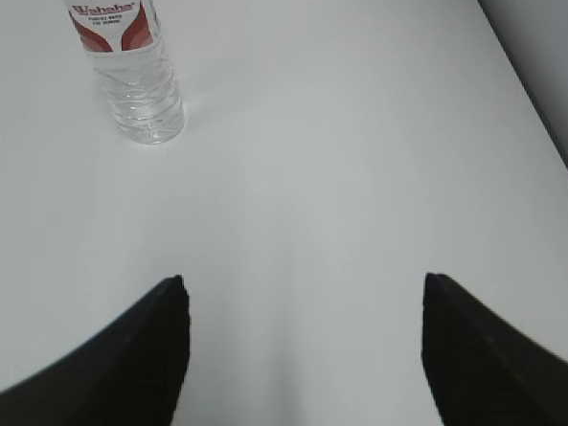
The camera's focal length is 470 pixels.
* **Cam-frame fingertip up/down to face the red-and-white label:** up
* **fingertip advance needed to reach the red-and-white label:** 27.3 cm
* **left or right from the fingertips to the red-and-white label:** left
